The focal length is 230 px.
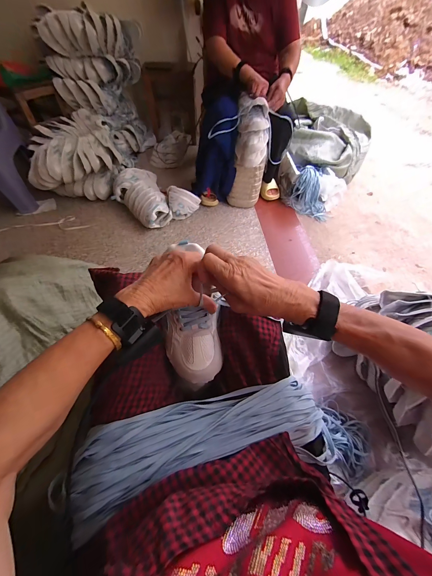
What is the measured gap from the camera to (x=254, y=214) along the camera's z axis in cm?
125.1

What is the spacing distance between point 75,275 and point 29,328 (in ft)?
0.70

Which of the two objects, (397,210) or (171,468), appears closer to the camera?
(171,468)

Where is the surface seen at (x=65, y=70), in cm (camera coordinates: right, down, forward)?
(-77.6, -111.8, 120.3)

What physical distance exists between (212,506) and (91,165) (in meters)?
1.37

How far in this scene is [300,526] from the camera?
0.654ft

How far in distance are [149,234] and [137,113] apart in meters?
1.03

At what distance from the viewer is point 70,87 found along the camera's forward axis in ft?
4.08

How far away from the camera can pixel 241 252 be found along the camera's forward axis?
109.2 centimetres

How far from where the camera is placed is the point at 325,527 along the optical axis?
19.9cm

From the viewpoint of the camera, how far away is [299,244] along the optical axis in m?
1.11

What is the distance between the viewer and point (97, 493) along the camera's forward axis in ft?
0.96

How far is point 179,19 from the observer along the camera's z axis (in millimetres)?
1298

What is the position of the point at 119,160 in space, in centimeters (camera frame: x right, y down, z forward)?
(-51.2, -67.4, 124.1)

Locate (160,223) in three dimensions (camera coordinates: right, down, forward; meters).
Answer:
(-0.280, -0.325, 1.178)

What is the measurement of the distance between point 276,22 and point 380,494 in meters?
1.59

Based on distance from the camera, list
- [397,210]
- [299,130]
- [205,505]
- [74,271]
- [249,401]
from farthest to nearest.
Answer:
[397,210], [299,130], [74,271], [249,401], [205,505]

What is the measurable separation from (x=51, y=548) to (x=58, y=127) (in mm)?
1626

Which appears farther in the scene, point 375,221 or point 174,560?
point 375,221

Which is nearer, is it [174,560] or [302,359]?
[174,560]

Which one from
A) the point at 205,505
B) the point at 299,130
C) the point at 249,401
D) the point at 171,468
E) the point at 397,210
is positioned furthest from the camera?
the point at 397,210

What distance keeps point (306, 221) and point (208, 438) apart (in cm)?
121.5

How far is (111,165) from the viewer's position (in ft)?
4.00
